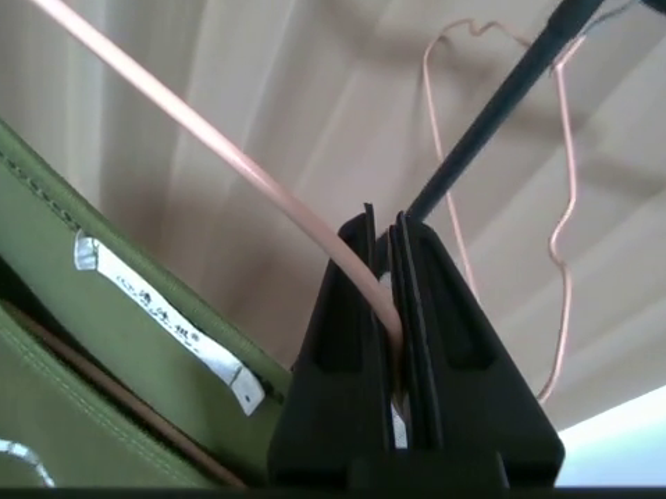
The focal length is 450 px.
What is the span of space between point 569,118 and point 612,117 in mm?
54

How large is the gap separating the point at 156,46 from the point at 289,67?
0.527ft

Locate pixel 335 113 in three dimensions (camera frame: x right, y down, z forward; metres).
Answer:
(0.005, -0.183, 0.605)

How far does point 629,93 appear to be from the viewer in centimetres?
54.8

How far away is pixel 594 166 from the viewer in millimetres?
628

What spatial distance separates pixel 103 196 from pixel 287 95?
14.73 inches

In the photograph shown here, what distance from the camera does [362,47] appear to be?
53.1 centimetres

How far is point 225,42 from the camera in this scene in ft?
1.762

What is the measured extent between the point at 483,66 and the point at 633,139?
247 millimetres

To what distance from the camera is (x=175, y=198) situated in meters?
0.730

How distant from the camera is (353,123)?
606 mm

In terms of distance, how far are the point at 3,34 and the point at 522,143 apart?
682 millimetres

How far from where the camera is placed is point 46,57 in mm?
566

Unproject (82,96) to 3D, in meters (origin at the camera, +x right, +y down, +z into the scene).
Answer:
(-0.328, -0.201, 0.603)

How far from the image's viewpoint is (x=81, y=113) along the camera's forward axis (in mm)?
622

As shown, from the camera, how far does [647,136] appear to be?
0.581 meters

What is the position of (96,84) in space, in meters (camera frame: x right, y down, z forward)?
(-0.305, -0.214, 0.592)
